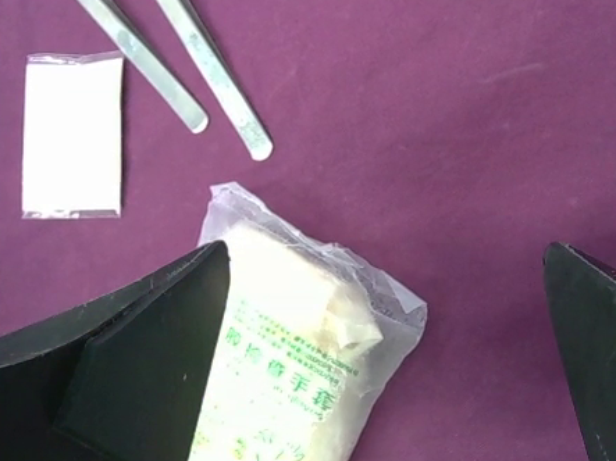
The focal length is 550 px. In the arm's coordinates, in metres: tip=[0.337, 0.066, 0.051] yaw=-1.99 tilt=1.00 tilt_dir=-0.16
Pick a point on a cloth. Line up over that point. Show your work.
Cloth: at (501, 50)
Where the gripper would land: (427, 251)
Error right in the picture ~ 0.026 m
Error up in the picture ~ 0.064 m
Picture right, in the arm's axes = (cos(yaw), sin(yaw)) = (cos(-1.99), sin(-1.99)) = (-0.407, -0.913)
Picture up, in the arm's axes = (-sin(yaw), cos(yaw)) = (0.913, -0.407)
Move = error right * picture right + error up * picture up = 0.026 * (-0.407, -0.913) + 0.064 * (0.913, -0.407) = (0.048, -0.050) m
Goal = tip + move = (0.337, 0.066) + (0.048, -0.050) = (0.385, 0.016) m
Distance to move = sqrt(0.048**2 + (-0.050)**2) = 0.069 m
Lined up before moving (within 0.02 m)? 0.069 >= 0.02, so no
